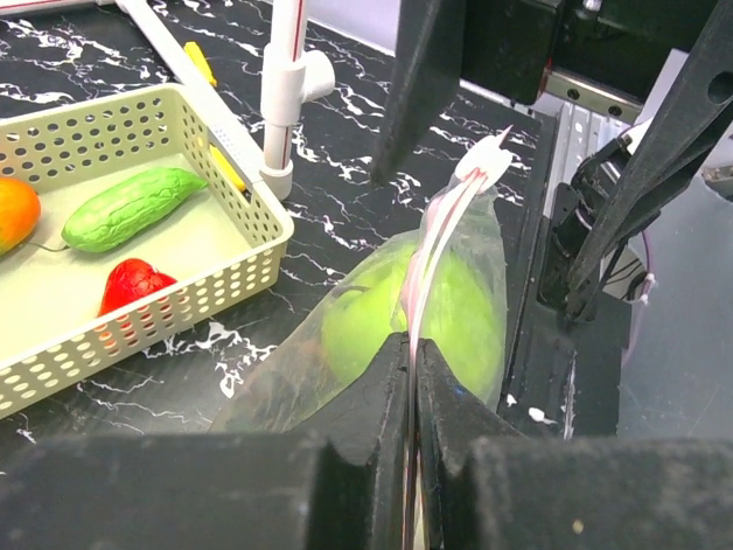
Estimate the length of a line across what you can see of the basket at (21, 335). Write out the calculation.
Real size ≈ 21.5 cm
Edges: (10, 119), (124, 356)
Size in the image = √((124 - 10)² + (356 - 119)²) = 263 px
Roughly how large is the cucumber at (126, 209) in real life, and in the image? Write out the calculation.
Real size ≈ 11.9 cm
Edges: (68, 244), (188, 172)
Size in the image = √((188 - 68)² + (244 - 172)²) = 140 px
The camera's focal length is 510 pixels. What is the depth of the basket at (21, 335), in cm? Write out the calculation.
Depth = focal length · real size / size in the image = 510 · 21.5 / 263 = 41.7 cm
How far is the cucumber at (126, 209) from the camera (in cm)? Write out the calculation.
Depth = focal length · real size / size in the image = 510 · 11.9 / 140 = 43.4 cm
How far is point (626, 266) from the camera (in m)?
0.628
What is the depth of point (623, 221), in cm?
17.9
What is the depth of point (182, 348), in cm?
43.0
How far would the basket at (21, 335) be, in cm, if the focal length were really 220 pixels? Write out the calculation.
Depth = focal length · real size / size in the image = 220 · 21.5 / 263 = 18.0 cm
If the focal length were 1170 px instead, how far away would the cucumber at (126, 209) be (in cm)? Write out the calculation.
Depth = focal length · real size / size in the image = 1170 · 11.9 / 140 = 99.5 cm
